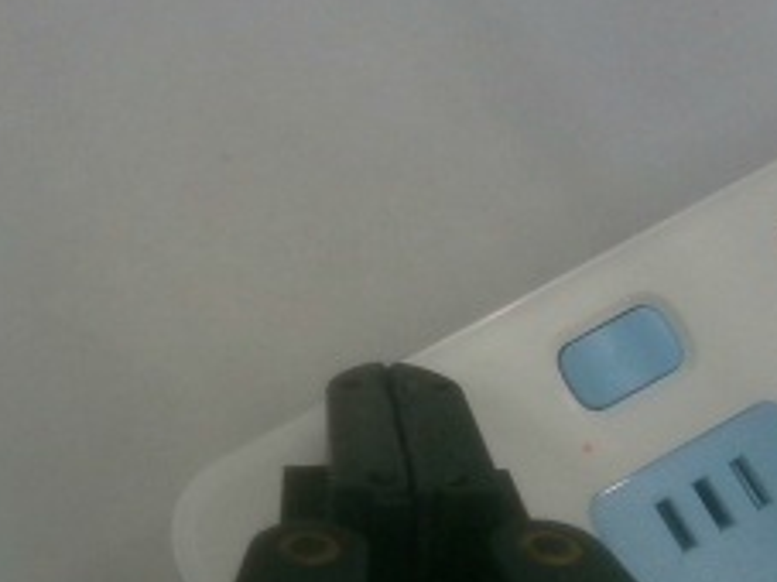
To bring the blue switch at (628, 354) into the middle of the view after focusing on the power strip, should I tell the operator to pan right or left?
left
If this image were rotated a full 360 degrees, on which side of the blue switch would the power strip be, right or left?
right
